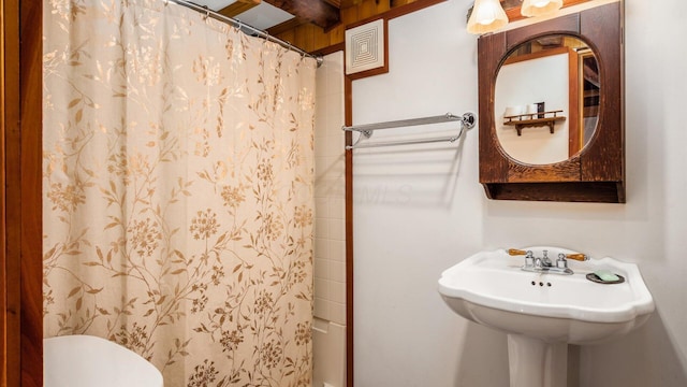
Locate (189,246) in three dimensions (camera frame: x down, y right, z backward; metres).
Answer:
(0.21, -0.62, -1.46)

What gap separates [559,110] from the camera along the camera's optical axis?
132cm

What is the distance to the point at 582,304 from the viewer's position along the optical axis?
1188mm

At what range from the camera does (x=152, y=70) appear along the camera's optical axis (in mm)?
1356

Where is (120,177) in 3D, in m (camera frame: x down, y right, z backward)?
(-0.05, -0.78, -1.28)

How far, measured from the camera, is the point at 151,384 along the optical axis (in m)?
0.93

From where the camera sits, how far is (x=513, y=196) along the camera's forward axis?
1.45m

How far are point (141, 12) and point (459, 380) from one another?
1.94m

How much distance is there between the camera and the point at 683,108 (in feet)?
3.82

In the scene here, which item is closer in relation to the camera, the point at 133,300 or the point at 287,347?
the point at 133,300

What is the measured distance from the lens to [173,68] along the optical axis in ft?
4.67

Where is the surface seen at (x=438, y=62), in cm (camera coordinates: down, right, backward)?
(-59, 43, -165)

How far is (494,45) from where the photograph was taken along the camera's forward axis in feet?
4.68

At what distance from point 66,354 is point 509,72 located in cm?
176

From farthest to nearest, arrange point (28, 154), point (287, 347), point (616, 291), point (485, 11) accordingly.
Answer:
point (287, 347) → point (485, 11) → point (616, 291) → point (28, 154)

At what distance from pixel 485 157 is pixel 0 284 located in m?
1.41

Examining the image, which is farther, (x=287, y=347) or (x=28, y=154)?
(x=287, y=347)

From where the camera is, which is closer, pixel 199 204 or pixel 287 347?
pixel 199 204

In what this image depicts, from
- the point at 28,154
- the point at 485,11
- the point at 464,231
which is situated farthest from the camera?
the point at 464,231

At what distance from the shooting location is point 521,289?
1.29 metres

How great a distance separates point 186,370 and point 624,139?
1.81 metres

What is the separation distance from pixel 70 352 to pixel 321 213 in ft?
4.18

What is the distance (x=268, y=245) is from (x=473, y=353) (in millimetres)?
1040
